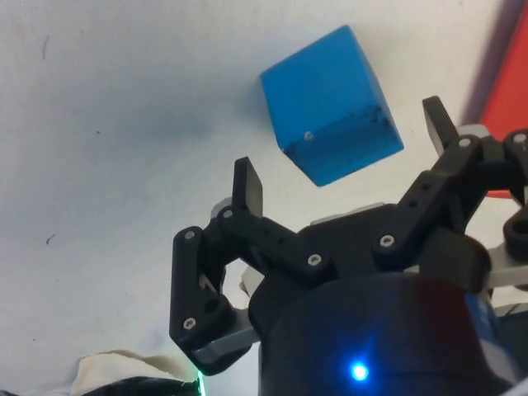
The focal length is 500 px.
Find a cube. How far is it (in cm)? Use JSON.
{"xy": [332, 106], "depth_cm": 22.8}
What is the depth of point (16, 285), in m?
0.409
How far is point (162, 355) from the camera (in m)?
0.620
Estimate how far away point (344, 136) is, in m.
0.234
